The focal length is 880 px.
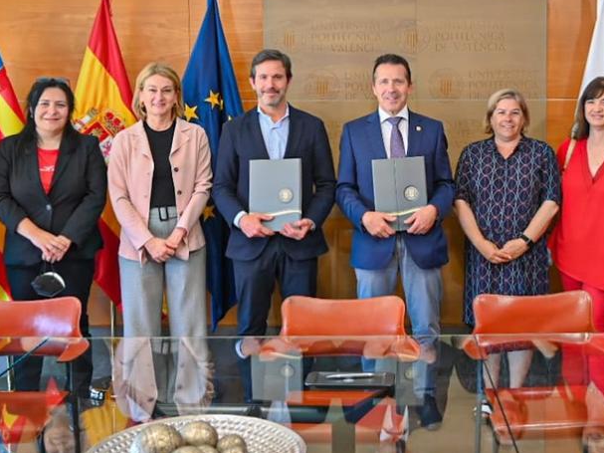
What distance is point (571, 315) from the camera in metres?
3.01

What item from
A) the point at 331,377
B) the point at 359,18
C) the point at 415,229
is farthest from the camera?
the point at 359,18

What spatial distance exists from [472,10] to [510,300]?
288 centimetres

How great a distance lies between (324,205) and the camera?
437cm

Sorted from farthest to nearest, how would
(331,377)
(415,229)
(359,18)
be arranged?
1. (359,18)
2. (415,229)
3. (331,377)

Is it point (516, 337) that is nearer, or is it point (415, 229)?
point (516, 337)

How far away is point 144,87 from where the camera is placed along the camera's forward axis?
443cm

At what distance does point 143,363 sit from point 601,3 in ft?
12.7

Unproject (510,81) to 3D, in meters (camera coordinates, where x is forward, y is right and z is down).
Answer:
(5.40, 1.30, -0.91)

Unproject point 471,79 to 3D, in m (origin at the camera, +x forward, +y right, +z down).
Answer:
(5.41, 1.05, -0.92)

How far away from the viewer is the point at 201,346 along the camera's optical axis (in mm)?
2674

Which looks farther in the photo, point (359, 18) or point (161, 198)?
point (359, 18)

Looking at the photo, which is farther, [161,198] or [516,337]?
[161,198]

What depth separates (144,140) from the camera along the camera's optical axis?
14.4 ft

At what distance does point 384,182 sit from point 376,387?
2.10 m

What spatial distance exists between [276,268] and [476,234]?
99 cm

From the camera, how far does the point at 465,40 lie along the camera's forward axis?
5406 mm

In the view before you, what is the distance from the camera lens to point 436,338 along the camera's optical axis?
2688 mm

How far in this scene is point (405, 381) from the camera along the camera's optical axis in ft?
7.39

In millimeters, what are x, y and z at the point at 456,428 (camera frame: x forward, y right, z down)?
(1914, 340, 447)

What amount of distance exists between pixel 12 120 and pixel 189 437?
388 cm

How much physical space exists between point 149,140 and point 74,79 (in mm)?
1456

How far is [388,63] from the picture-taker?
4.29 m
